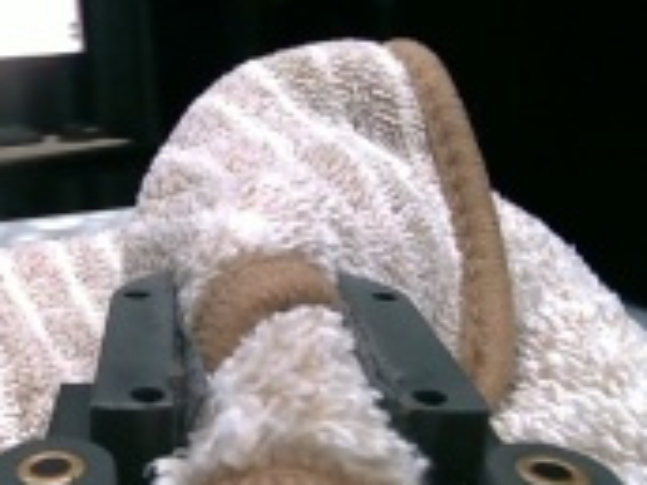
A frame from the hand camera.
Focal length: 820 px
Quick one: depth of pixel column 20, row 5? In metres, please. Around 1.593m
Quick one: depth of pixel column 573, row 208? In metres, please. Around 1.209m
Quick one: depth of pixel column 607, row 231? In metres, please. Around 1.174m
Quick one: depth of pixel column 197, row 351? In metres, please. Around 0.096m
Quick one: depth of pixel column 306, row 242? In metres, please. Around 0.126m
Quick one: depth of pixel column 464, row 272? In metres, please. Around 0.155m
